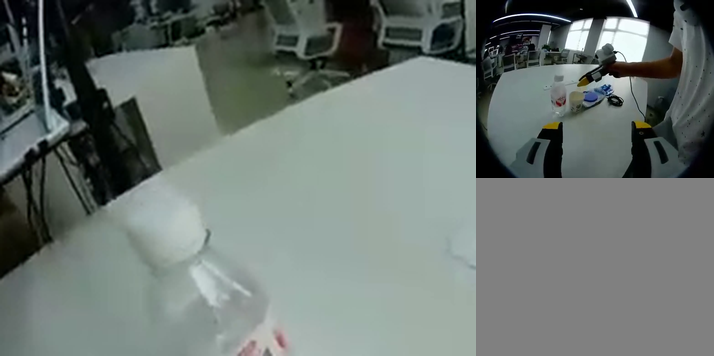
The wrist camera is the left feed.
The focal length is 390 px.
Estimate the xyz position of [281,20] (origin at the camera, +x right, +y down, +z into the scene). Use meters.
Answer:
(0.297, -1.339, 3.064)

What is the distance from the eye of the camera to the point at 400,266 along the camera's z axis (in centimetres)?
31.8

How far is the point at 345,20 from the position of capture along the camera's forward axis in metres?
3.066

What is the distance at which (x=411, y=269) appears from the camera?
1.018ft

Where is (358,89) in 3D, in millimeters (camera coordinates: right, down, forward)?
(238, -188, 756)

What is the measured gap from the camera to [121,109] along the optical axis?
1.873m

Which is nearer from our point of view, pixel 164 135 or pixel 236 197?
pixel 236 197

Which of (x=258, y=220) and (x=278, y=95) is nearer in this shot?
(x=258, y=220)

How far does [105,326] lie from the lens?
36.5cm

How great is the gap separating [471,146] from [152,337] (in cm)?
46.9

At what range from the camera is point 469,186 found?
389 mm

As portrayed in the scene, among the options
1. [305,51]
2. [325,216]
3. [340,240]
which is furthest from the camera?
[305,51]

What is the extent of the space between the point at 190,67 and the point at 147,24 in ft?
11.356

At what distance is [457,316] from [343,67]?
3.260 metres

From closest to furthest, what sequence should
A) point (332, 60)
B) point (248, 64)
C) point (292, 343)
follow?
1. point (292, 343)
2. point (332, 60)
3. point (248, 64)

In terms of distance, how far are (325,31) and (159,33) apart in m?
2.834

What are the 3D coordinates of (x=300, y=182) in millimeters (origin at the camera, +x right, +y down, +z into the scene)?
(79, 6, 490)

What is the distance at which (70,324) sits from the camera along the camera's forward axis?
1.261ft

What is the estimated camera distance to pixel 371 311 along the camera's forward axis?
28.6 centimetres

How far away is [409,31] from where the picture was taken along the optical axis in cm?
247.1

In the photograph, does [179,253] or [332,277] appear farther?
[332,277]

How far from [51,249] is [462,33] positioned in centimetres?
311.0

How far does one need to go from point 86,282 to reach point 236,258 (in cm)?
20.0
